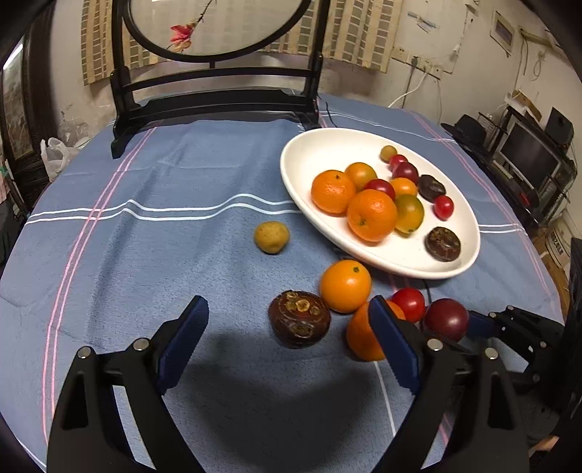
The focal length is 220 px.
the point at <319, 102> distance from viewpoint (mm)	453
depth of the point at <340, 310> (mm)	146
deeper object, the point at <95, 215> vs the point at <172, 127>	point at <172, 127>
viewer distance to the point at <313, 315> (mm)	137
the point at <438, 349> depth (mm)	64
est. distance the point at <438, 349> to the point at <340, 310> (mm)	86
the point at <438, 298> camera range (mm)	169
the point at <172, 127> ↔ the point at <95, 215> distance (mm)	223
